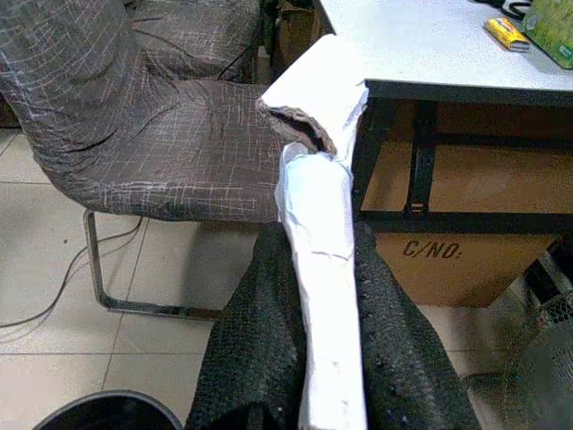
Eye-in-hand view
Of the two, the point at [535, 361] and the point at [342, 43], the one nearest the camera is the point at [342, 43].
Subtracting the depth of the point at [96, 195] from that of the point at [226, 92] gives 23.3 cm.
Seen from the camera, the point at [65, 56] lies at a depth of 59.7 cm.
